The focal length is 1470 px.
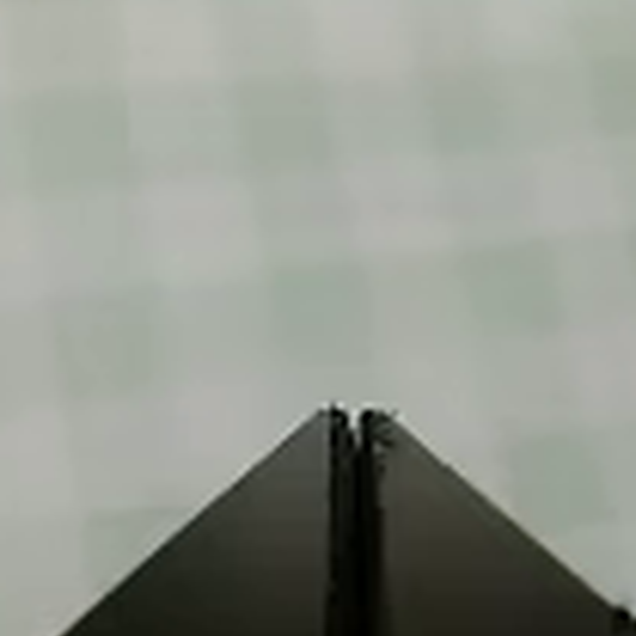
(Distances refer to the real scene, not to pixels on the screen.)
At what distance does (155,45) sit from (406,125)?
10.1 cm

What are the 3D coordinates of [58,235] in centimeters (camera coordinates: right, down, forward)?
(-9.0, -2.9, 51.4)

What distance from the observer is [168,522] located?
499 mm

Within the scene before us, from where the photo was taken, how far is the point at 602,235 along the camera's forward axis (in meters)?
0.578

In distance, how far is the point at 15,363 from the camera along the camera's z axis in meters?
0.498

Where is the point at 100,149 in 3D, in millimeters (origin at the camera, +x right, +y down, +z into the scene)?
(-77, -60, 525)

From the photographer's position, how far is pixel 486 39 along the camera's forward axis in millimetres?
588

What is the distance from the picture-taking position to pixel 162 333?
1.694 feet

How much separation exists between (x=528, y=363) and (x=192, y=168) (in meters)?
0.145

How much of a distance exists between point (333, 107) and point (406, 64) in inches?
1.49

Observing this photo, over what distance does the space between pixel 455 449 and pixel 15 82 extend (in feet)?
0.673

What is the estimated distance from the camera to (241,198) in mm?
538

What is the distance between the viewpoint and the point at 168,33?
544 mm

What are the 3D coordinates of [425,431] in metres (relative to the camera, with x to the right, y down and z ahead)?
(0.039, 0.041, 0.534)

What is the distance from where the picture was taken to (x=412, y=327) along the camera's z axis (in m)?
0.544

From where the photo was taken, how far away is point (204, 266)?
1.730ft

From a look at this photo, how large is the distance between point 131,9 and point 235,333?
0.128 m

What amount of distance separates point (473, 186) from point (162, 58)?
0.129 m
